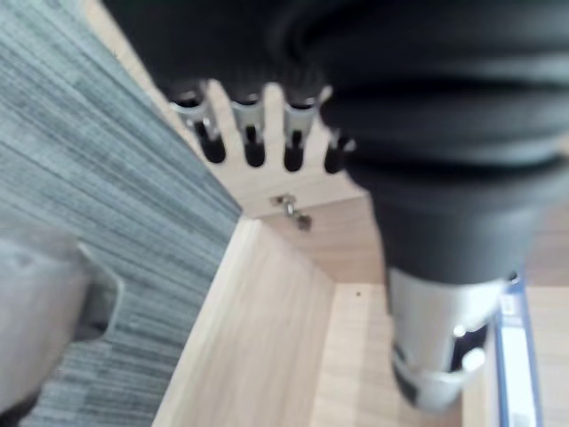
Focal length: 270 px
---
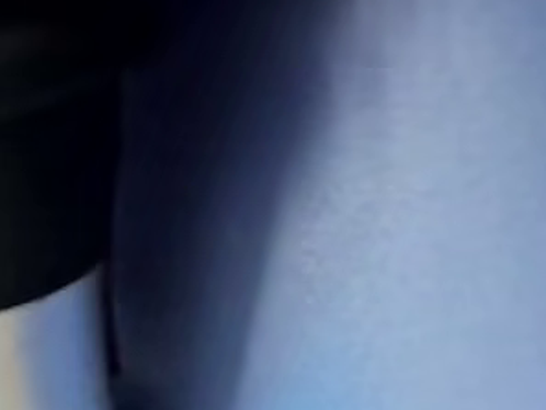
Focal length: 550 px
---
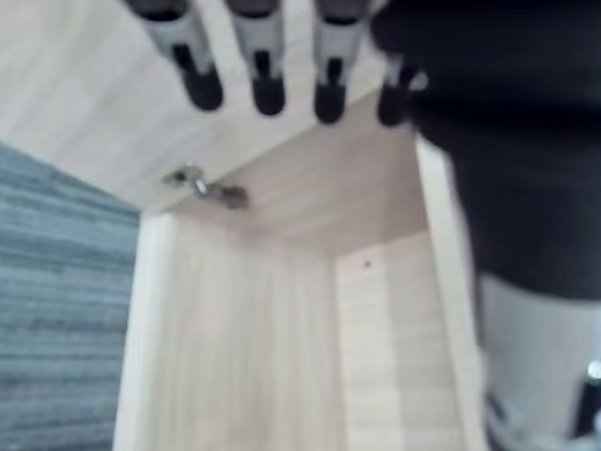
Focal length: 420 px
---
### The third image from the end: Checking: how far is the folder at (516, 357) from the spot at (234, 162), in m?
0.485 meters

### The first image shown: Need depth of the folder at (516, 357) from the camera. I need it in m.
0.324 meters

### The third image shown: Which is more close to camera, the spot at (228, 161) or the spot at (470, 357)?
The spot at (470, 357)

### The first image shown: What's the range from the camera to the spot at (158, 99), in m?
0.441 meters

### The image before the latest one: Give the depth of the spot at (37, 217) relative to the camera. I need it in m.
0.081 meters

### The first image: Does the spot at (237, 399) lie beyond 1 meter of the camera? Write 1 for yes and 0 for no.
0

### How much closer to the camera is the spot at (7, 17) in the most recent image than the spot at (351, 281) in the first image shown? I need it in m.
0.421 meters

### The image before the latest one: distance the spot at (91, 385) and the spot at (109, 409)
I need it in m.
0.010 meters

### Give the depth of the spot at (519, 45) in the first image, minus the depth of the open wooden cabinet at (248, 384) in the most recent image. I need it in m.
-0.567 meters

